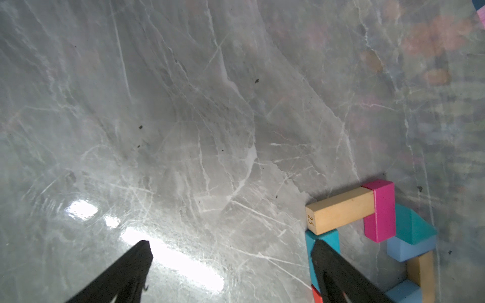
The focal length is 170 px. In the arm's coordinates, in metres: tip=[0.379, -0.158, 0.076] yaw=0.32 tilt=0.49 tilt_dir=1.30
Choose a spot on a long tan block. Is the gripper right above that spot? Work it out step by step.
Long tan block: at (346, 207)
Where the gripper would land: (217, 206)
Gap right in the image ≈ 0.132 m
Gap up in the image ≈ -0.010 m
Image right, in the arm's axes = (cos(yaw), sin(yaw)) = (cos(0.32), sin(0.32)) = (0.949, 0.315)
Image up, in the arm's axes = (-sin(yaw), cos(yaw)) = (-0.315, 0.949)
Move = gap right × image right + gap up × image up = 0.132 × (0.949, 0.315) + (-0.010) × (-0.315, 0.949) = (0.128, 0.032) m
Target = tip + move = (0.379, -0.158) + (0.128, 0.032) = (0.507, -0.126) m
Distance to move = √(0.128² + 0.032²) = 0.132 m
Lined up (within 0.02 m)? 0.132 ≥ 0.02, so no
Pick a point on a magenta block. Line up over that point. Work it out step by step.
Magenta block: at (379, 223)
Where the gripper would land: (217, 206)
Gap right in the image ≈ 0.178 m
Gap up in the image ≈ -0.032 m
Image right, in the arm's axes = (cos(yaw), sin(yaw)) = (cos(0.32), sin(0.32)) = (0.949, 0.315)
Image up, in the arm's axes = (-sin(yaw), cos(yaw)) = (-0.315, 0.949)
Move = gap right × image right + gap up × image up = 0.178 × (0.949, 0.315) + (-0.032) × (-0.315, 0.949) = (0.179, 0.026) m
Target = tip + move = (0.379, -0.158) + (0.179, 0.026) = (0.558, -0.132) m
Distance to move = √(0.179² + 0.026²) = 0.181 m
Lined up already (within 0.02 m)? 0.181 ≥ 0.02, so no
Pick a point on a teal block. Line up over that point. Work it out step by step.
Teal block: at (415, 229)
Where the gripper would land: (217, 206)
Gap right in the image ≈ 0.208 m
Gap up in the image ≈ -0.035 m
Image right, in the arm's axes = (cos(yaw), sin(yaw)) = (cos(0.32), sin(0.32)) = (0.949, 0.315)
Image up, in the arm's axes = (-sin(yaw), cos(yaw)) = (-0.315, 0.949)
Move = gap right × image right + gap up × image up = 0.208 × (0.949, 0.315) + (-0.035) × (-0.315, 0.949) = (0.208, 0.032) m
Target = tip + move = (0.379, -0.158) + (0.208, 0.032) = (0.587, -0.126) m
Distance to move = √(0.208² + 0.032²) = 0.210 m
Lined up already (within 0.02 m)? 0.210 ≥ 0.02, so no
